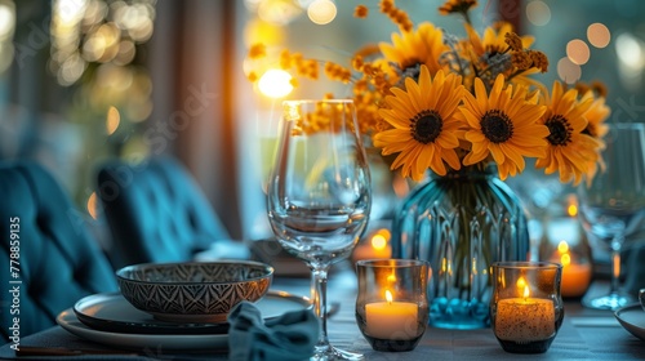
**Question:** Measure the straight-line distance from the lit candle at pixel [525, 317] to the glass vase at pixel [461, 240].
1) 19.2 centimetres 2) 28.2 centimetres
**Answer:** 1)

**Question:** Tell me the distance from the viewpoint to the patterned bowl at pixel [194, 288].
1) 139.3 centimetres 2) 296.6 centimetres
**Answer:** 1)

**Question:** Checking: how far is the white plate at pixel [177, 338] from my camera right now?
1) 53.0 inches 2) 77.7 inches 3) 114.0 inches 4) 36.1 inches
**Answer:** 1)

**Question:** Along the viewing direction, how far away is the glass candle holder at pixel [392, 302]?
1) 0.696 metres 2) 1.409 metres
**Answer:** 2)

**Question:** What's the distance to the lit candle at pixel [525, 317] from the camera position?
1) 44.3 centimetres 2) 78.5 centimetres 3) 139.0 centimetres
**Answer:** 3)

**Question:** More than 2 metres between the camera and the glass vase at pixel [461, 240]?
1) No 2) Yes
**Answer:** 1)

